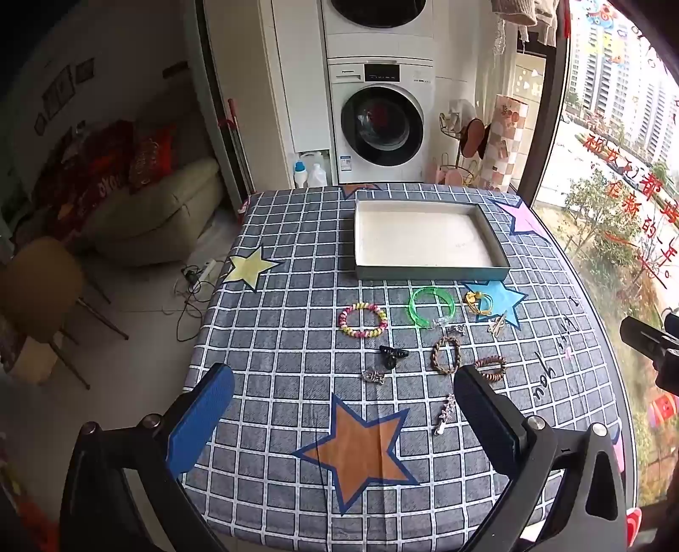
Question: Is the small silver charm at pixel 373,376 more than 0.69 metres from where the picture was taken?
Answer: no

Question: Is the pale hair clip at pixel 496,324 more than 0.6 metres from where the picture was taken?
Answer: no

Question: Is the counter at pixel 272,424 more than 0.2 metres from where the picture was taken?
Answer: yes

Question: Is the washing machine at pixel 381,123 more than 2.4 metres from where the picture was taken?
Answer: no

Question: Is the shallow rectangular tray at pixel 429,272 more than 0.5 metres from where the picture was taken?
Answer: no

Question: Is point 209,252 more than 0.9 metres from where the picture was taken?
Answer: yes

